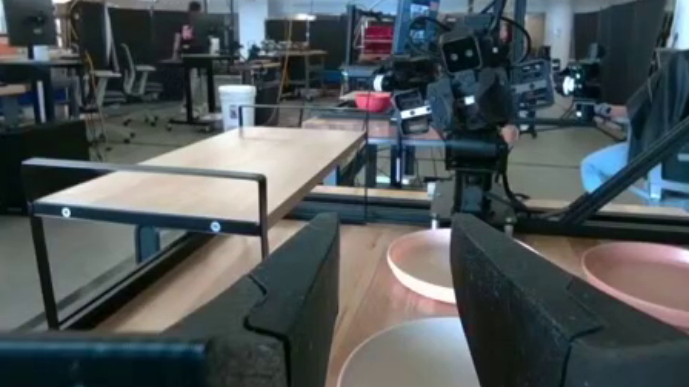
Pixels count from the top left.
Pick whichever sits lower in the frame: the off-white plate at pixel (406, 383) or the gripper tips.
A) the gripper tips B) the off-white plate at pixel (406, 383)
B
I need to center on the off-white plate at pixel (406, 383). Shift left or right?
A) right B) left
A
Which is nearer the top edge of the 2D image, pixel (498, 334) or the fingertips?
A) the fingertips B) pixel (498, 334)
A
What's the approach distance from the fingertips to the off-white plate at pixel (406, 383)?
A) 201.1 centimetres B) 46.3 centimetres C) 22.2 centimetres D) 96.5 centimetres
C
